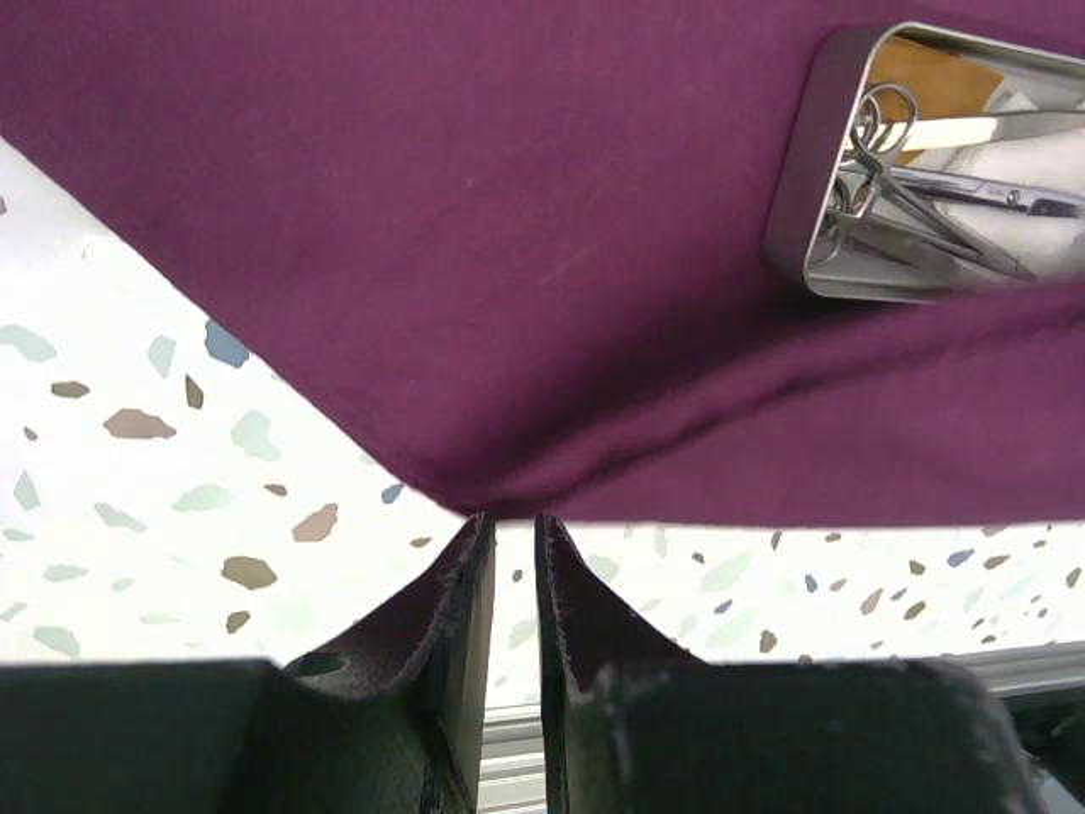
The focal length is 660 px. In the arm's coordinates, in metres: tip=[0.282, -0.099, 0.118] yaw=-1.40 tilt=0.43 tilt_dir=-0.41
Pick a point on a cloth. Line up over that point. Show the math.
Cloth: at (477, 216)
Spot straight below the gripper: (456, 348)
Gap right in the image ≈ 0.009 m
Gap up in the image ≈ 0.046 m
Image right, in the arm's axes = (cos(yaw), sin(yaw)) = (cos(-1.40), sin(-1.40)) = (0.170, -0.985)
Image up, in the arm's axes = (-sin(yaw), cos(yaw)) = (0.985, 0.170)
Move = gap right × image right + gap up × image up = 0.009 × (0.170, -0.985) + 0.046 × (0.985, 0.170) = (0.047, -0.001) m
Target = tip + move = (0.282, -0.099) + (0.047, -0.001) = (0.329, -0.100) m
Distance to move = √(0.047² + (-0.001)²) = 0.047 m
Lined up already (within 0.02 m)? 0.047 ≥ 0.02, so no
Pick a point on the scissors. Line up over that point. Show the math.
Scissors: at (875, 148)
Spot straight below the gripper: (456, 348)
Gap right in the image ≈ 0.156 m
Gap up in the image ≈ 0.067 m
Image right, in the arm's axes = (cos(yaw), sin(yaw)) = (cos(-1.40), sin(-1.40)) = (0.170, -0.985)
Image up, in the arm's axes = (-sin(yaw), cos(yaw)) = (0.985, 0.170)
Move = gap right × image right + gap up × image up = 0.156 × (0.170, -0.985) + 0.067 × (0.985, 0.170) = (0.093, -0.142) m
Target = tip + move = (0.282, -0.099) + (0.093, -0.142) = (0.375, -0.241) m
Distance to move = √(0.093² + (-0.142)²) = 0.170 m
Lined up already (within 0.02 m)? 0.170 ≥ 0.02, so no
